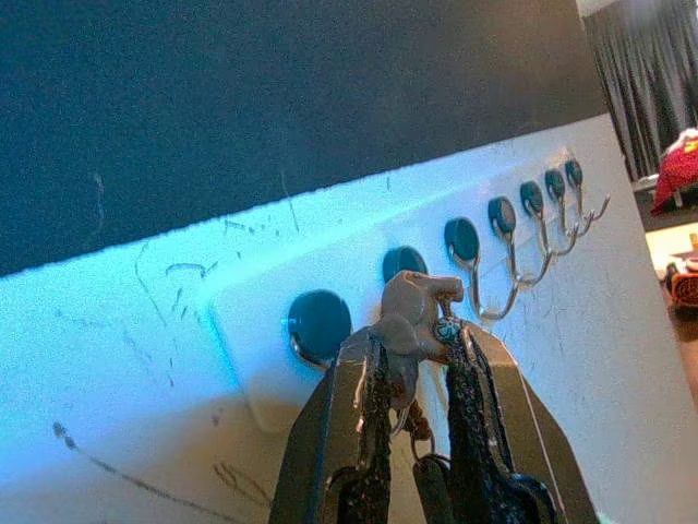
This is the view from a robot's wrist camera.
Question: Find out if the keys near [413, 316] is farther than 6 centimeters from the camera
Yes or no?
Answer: yes

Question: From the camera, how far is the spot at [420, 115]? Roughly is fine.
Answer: Roughly 18 centimeters from the viewpoint.

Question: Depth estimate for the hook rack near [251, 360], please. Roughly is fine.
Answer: That's 11 centimeters.

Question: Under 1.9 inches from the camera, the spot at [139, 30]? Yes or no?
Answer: no

